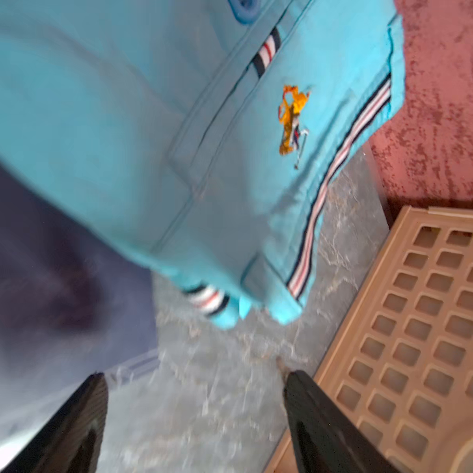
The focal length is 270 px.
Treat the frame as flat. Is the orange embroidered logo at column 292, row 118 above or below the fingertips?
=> Above
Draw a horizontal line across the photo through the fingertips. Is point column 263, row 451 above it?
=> No
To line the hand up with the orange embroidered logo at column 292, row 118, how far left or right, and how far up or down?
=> Right: 46 mm / up: 77 mm
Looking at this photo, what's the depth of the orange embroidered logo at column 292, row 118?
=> ~129 mm
